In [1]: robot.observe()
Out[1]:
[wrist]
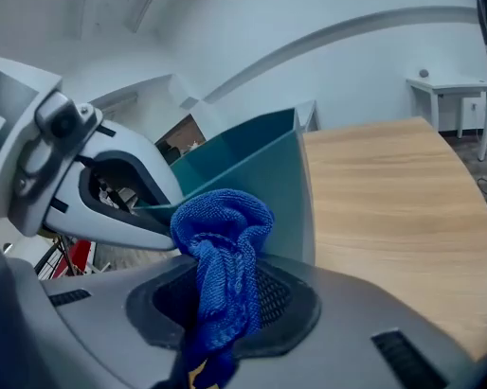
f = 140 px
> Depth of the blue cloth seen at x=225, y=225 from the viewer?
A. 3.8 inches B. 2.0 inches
A.
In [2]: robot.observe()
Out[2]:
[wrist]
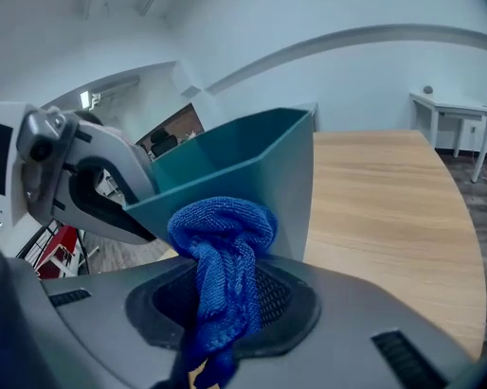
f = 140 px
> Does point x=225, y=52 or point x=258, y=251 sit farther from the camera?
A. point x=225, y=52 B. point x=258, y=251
A.
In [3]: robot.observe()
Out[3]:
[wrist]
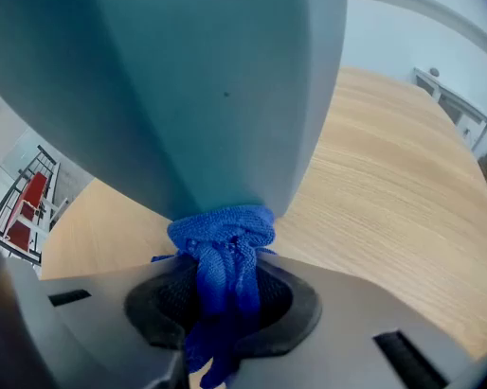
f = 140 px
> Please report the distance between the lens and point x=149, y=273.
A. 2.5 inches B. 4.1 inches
A.
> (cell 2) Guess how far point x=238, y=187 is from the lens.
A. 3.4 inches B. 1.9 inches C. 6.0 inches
A.
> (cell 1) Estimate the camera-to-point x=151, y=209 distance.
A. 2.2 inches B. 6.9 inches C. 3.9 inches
C.
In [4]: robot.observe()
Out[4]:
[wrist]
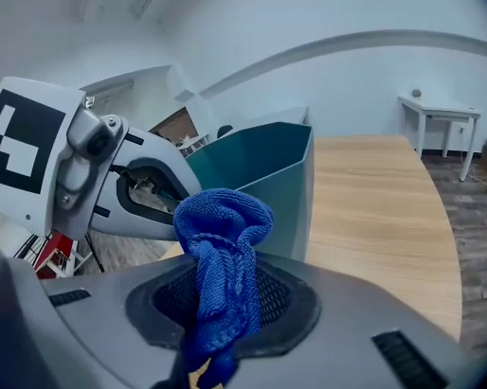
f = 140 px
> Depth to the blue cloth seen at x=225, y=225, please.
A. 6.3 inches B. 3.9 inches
B.
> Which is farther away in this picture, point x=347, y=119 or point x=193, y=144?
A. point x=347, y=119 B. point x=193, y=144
B.
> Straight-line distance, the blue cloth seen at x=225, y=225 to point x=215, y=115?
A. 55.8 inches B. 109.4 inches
B.
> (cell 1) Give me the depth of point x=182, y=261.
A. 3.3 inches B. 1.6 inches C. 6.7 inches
A.
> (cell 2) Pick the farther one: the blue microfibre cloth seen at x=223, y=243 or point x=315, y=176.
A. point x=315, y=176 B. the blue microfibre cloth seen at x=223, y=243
A.
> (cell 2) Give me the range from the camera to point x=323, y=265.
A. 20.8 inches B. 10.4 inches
B.
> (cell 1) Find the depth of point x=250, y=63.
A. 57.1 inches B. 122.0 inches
A.
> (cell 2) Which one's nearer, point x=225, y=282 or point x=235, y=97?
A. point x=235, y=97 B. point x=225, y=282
B.
